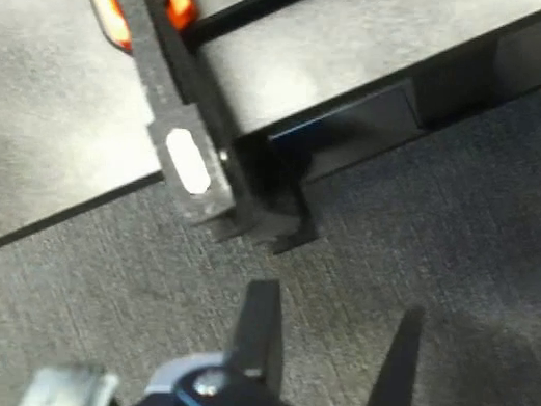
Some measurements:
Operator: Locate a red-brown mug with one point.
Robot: I can't answer that: there isn't a red-brown mug in the photo.
Operator: orange-handled clamp visible? Yes or no?
Robot: Yes.
Operator: Tell me if the surface at (465,376) is beyond 1400 mm from the camera. Yes or no?
Robot: No.
